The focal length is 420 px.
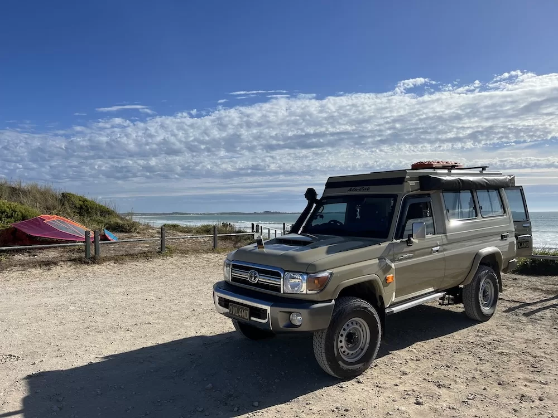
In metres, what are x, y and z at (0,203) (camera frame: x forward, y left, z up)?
(16.81, 11.12, 0.21)

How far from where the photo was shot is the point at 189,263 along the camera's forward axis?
14117 mm

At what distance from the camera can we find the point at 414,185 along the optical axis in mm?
5594

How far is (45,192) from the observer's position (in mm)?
22609

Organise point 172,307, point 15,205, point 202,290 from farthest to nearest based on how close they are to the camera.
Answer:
1. point 15,205
2. point 202,290
3. point 172,307

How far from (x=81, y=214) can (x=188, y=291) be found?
15.0 metres

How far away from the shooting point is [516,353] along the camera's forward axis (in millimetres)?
5289

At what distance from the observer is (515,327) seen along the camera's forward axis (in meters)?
6.31

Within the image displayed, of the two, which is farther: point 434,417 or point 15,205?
point 15,205

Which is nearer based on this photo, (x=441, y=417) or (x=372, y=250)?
(x=441, y=417)

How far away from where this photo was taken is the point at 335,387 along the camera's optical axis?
439cm

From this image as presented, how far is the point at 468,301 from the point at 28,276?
10.8 m

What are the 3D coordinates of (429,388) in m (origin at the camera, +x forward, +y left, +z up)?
(4.32, -1.54, -1.84)

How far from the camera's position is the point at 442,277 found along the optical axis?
575 cm

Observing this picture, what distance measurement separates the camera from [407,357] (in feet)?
17.1

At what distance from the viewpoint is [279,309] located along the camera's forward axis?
169 inches

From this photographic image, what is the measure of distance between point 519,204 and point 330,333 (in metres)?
6.92

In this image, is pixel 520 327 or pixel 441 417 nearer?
pixel 441 417

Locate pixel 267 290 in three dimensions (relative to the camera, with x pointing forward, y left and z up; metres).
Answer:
(4.66, 0.13, -0.90)

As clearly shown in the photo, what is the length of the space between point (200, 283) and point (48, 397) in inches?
252

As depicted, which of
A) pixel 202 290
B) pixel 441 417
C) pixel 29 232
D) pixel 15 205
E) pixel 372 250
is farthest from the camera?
pixel 15 205

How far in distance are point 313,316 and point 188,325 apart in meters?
3.33

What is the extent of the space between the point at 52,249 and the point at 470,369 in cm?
1381
